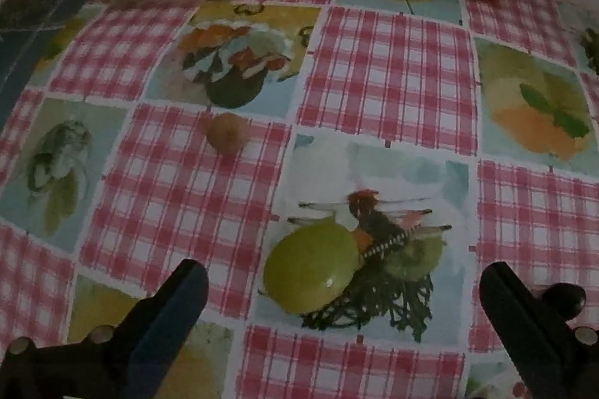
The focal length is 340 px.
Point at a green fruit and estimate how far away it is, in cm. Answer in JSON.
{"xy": [311, 267], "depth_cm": 15.0}
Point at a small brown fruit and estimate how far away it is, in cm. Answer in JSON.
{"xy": [226, 132], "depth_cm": 19.3}
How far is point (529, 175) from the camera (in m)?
0.211
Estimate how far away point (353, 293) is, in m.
0.177
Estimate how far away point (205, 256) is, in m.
0.180
